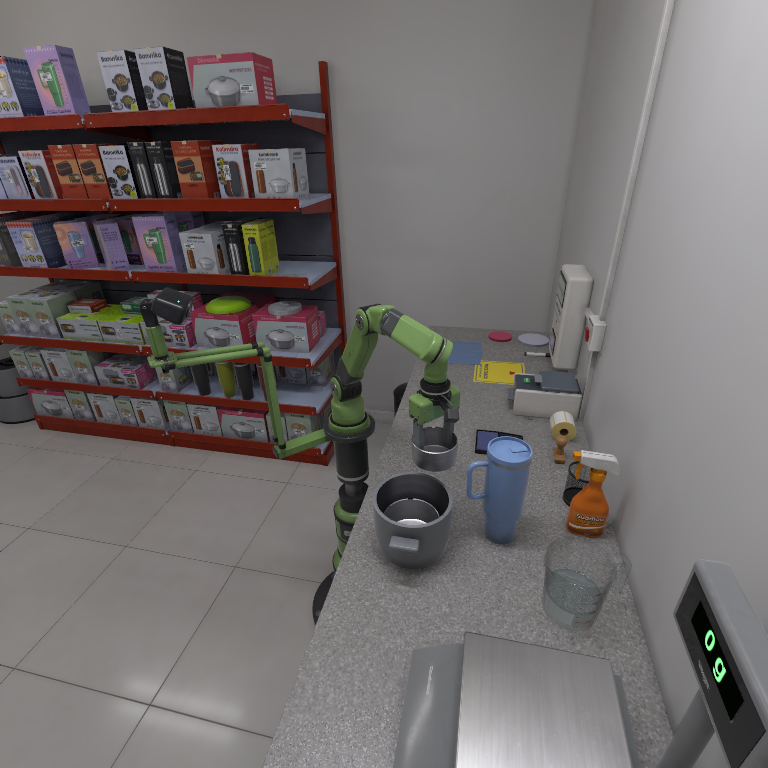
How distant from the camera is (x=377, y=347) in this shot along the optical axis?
290.5 centimetres

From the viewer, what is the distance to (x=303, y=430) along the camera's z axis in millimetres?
2676

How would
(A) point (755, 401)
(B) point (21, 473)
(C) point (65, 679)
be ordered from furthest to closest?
(B) point (21, 473) > (C) point (65, 679) > (A) point (755, 401)

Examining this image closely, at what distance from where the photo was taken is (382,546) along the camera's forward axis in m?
0.990

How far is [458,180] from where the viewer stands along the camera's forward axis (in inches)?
92.20

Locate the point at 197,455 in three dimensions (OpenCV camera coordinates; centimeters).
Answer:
(-120.1, 46.1, 288.9)

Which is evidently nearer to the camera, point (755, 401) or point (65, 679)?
point (755, 401)

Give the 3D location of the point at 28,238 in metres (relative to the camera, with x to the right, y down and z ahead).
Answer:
(-2.034, -0.832, 2.566)

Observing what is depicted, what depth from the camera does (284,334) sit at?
8.168 ft

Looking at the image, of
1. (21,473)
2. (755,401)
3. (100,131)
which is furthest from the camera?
(21,473)

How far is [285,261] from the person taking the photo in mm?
2690

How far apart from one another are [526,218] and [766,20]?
1782 millimetres

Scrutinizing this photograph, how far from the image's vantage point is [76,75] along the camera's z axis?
220.8 centimetres

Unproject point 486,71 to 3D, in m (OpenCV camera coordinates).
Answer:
(0.480, -1.463, 2.100)

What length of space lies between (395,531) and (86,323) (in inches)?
103.47

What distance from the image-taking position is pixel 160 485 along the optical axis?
2.641 m

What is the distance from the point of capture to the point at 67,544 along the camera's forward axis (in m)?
2.263

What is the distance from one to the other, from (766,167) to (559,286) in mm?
1070

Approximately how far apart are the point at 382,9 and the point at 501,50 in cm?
58.4

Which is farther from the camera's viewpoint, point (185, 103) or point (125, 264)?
point (125, 264)

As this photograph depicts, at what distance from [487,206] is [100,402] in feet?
8.874

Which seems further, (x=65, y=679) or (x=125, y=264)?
(x=125, y=264)

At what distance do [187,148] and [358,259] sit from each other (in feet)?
3.340
